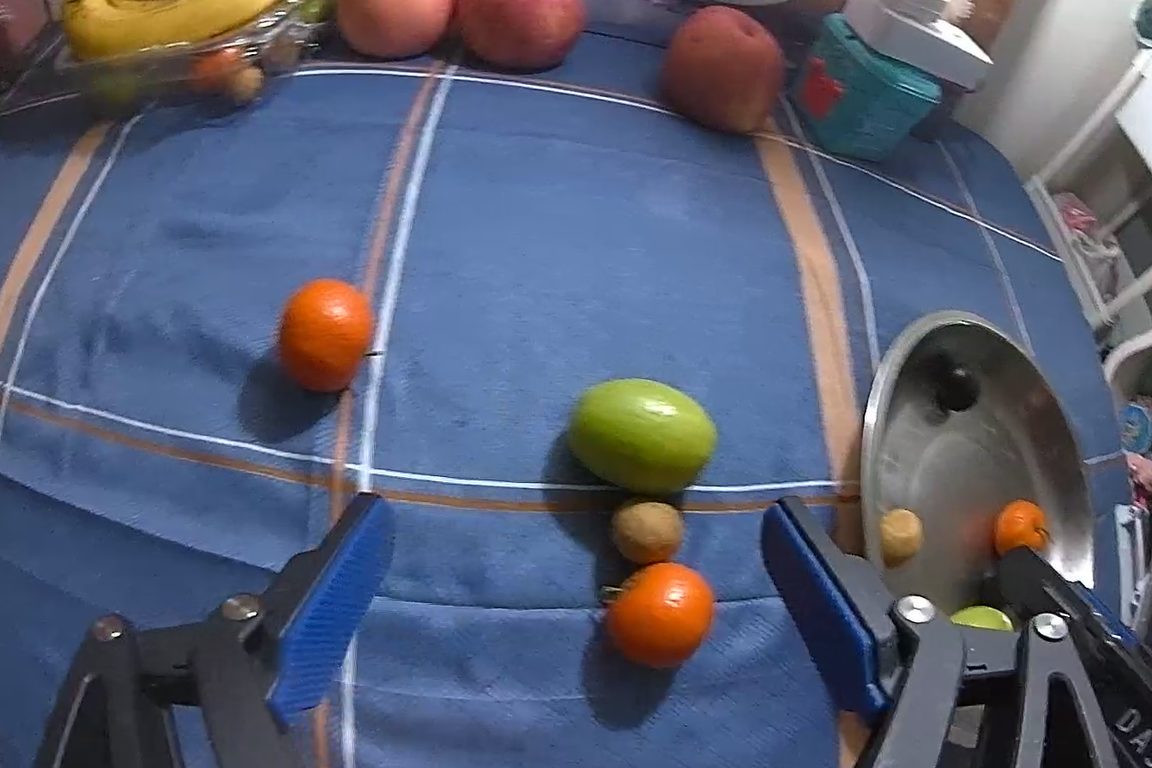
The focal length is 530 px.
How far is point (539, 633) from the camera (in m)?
0.16
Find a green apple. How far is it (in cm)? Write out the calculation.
Location: (642, 446)
Endpoints: (574, 408), (708, 462)
Apparent size = sqrt((708 - 574)^2 + (462 - 408)^2) = 144 px
Real size ≈ 4.9 cm
Depth = focal length * real size / apparent size = 530 * 4.9 / 144 = 18.0 cm
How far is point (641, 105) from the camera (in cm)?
29.1
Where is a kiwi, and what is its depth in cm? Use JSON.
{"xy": [647, 530], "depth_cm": 16.3}
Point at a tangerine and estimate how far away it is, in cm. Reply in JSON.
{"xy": [660, 613], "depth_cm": 14.4}
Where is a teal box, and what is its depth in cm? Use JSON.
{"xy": [863, 88], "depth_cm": 27.3}
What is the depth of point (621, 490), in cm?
18.8
